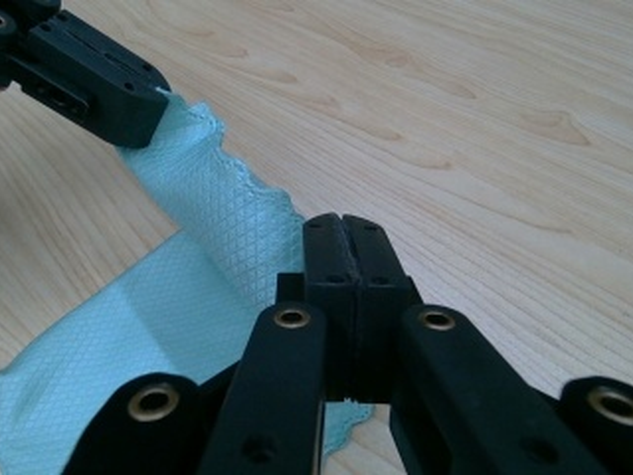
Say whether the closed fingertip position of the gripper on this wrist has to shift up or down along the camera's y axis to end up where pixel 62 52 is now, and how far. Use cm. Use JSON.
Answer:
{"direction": "up", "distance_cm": 6.1}

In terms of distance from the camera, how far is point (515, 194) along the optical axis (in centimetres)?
21.7

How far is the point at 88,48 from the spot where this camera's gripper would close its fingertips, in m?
0.099

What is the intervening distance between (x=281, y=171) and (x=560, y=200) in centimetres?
14.2

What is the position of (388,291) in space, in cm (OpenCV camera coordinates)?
(1.3, 1.0, 7.8)

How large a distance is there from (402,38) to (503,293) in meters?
0.201

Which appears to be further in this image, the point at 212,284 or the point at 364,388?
the point at 212,284

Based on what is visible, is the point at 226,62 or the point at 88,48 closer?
the point at 88,48

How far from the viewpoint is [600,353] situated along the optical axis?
0.170 meters

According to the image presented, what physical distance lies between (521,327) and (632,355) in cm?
4.1

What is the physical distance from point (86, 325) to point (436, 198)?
174mm

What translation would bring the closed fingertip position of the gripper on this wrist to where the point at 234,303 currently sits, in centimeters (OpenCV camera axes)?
(-4.2, 2.1, 7.6)

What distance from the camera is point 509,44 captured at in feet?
0.951

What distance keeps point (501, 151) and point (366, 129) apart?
0.243 ft

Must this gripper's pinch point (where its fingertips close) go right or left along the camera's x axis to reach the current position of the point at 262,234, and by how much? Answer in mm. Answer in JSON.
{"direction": "left", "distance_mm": 19}

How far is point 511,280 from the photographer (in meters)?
0.190

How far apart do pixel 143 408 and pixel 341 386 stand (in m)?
0.037

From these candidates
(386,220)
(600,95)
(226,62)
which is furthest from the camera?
(226,62)

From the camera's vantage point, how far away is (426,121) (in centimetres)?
25.1

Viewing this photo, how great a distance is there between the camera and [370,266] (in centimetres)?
8.4

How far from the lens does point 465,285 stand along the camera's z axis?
189 millimetres

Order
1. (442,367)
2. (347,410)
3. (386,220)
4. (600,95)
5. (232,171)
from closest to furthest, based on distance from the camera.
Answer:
(442,367)
(232,171)
(347,410)
(386,220)
(600,95)

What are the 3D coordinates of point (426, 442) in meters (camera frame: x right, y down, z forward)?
(0.017, 0.032, 0.066)

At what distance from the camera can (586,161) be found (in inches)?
8.94

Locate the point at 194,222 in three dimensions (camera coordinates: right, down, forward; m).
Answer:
(-0.038, -0.005, 0.132)

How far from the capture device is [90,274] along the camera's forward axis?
0.668 ft
